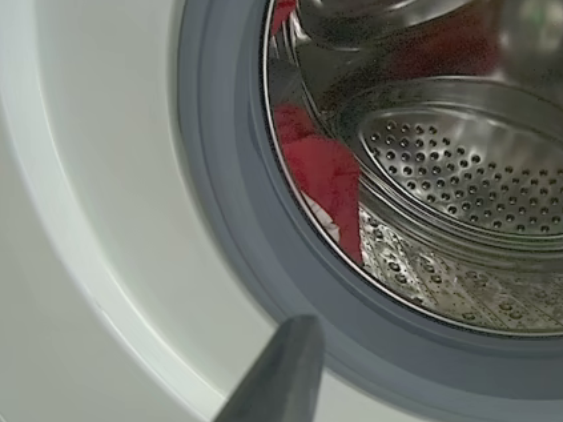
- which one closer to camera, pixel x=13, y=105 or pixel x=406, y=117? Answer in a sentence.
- From the camera's viewpoint, the closer of pixel x=13, y=105 and pixel x=406, y=117 is pixel x=13, y=105.
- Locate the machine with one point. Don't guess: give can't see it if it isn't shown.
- x=52, y=168
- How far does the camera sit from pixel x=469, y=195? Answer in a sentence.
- Measured from the camera, pixel x=469, y=195 is 0.733 meters away.
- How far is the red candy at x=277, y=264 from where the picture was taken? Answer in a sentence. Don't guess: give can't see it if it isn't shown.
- can't see it
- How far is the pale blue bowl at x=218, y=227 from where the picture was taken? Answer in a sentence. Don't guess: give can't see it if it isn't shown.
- can't see it
